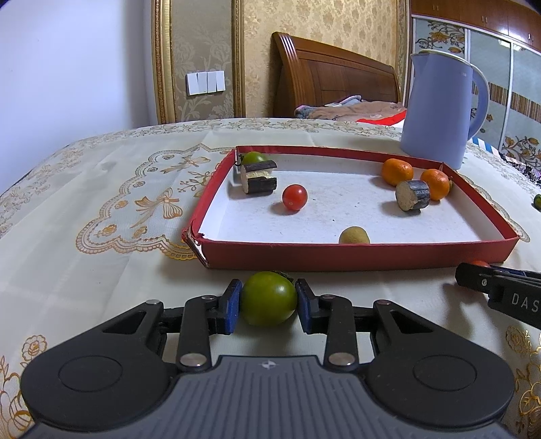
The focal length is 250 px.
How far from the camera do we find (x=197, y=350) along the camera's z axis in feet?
0.212

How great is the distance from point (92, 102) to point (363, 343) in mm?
1001

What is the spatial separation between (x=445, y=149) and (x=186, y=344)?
0.525m

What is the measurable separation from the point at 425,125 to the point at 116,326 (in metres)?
0.536

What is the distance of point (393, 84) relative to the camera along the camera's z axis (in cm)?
205.6

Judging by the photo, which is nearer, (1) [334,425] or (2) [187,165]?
(1) [334,425]

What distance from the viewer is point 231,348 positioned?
0.136 metres

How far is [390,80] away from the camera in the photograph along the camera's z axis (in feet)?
6.573

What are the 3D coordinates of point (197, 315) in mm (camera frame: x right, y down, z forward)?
(-25, 33, 86)

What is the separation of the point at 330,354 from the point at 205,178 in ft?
0.963

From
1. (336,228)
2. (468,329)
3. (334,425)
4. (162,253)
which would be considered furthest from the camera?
(336,228)

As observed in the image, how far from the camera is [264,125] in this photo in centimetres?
56.5

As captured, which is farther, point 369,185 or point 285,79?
point 285,79

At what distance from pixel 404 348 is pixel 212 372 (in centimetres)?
5.4

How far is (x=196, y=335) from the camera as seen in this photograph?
7.3 cm

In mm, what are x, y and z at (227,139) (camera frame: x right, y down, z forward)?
(-76, -163, 462)

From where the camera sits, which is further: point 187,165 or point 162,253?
point 187,165

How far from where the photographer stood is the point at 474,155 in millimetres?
515

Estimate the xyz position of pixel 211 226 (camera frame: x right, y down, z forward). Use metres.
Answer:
(-0.049, 0.001, 0.219)

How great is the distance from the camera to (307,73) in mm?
1170

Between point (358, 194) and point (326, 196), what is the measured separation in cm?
4.2

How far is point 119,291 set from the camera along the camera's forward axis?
0.544ft

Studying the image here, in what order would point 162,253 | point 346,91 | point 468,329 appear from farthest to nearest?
point 346,91 > point 162,253 > point 468,329
